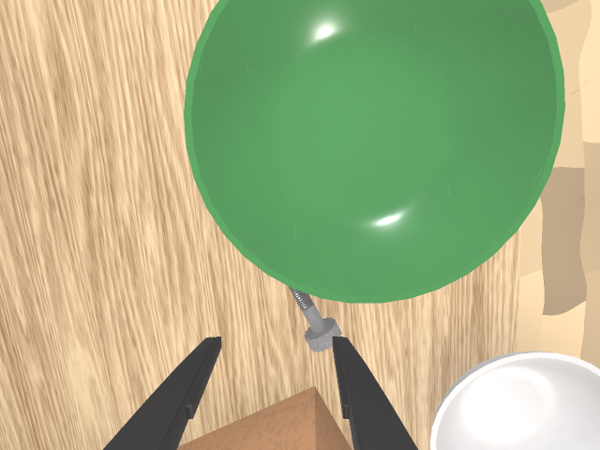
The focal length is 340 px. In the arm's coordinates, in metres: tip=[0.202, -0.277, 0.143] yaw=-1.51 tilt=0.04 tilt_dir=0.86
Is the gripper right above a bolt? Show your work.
Bolt: at (320, 327)
Going straight down, the gripper lands at: (287, 284)
Error right in the picture ≈ 0.018 m
Error up in the picture ≈ -0.019 m
Picture right, in the arm's axes = (cos(yaw), sin(yaw)) = (cos(-1.51), sin(-1.51)) = (0.061, -0.998)
Picture up, in the arm's axes = (-sin(yaw), cos(yaw)) = (0.998, 0.061)
Move = error right × picture right + error up × picture up = 0.018 × (0.061, -0.998) + (-0.019) × (0.998, 0.061) = (-0.018, -0.019) m
Target = tip + move = (0.202, -0.277) + (-0.018, -0.019) = (0.184, -0.296) m
Length of the move = √((-0.018)² + (-0.019)²) = 0.026 m
Lined up (within 0.02 m)? 0.026 ≥ 0.02, so no
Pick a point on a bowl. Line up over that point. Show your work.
Bowl: at (373, 136)
Going straight down, the gripper lands at: (287, 284)
Error right in the picture ≈ 0.044 m
Error up in the picture ≈ 0.079 m
Picture right, in the arm's axes = (cos(yaw), sin(yaw)) = (cos(-1.51), sin(-1.51)) = (0.061, -0.998)
Picture up, in the arm's axes = (-sin(yaw), cos(yaw)) = (0.998, 0.061)
Move = error right × picture right + error up × picture up = 0.044 × (0.061, -0.998) + 0.079 × (0.998, 0.061) = (0.082, -0.039) m
Target = tip + move = (0.202, -0.277) + (0.082, -0.039) = (0.284, -0.316) m
Length of the move = √(0.082² + (-0.039)²) = 0.091 m
Lined up to begin with (within 0.02 m)? 0.091 ≥ 0.02, so no
